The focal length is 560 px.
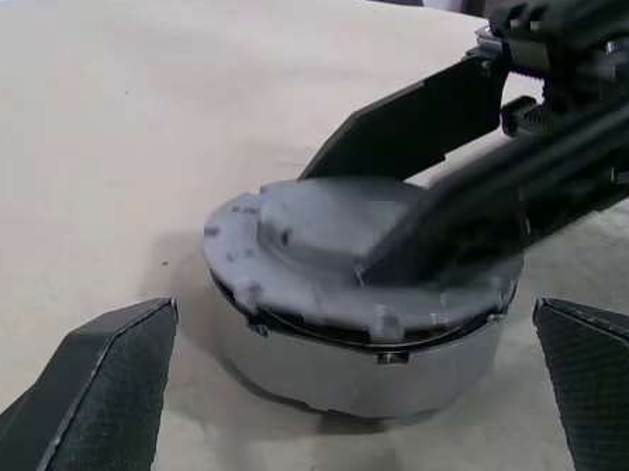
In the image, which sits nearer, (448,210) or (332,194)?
(448,210)

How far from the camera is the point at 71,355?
0.235ft

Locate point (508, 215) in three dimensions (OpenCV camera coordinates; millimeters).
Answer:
(42, -4, 122)

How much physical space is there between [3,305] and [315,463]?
0.413 feet

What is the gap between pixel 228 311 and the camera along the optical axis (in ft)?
0.476

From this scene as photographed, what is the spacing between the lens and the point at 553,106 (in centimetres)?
15.9

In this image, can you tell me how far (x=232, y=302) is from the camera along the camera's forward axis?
5.57 inches

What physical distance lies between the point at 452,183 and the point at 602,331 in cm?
4.9

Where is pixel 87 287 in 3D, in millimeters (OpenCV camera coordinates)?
(-83, 19, 199)

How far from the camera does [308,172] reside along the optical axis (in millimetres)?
181

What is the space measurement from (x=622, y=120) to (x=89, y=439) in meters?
0.120

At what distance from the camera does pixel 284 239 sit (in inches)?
5.87

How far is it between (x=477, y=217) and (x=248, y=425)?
81 mm

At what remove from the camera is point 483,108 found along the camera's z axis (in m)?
0.183

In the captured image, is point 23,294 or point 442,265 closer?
point 442,265

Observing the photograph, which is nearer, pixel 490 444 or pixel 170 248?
pixel 490 444

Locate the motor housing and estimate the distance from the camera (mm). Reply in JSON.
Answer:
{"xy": [349, 369], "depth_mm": 133}

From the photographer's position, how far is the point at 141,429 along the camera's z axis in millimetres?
82
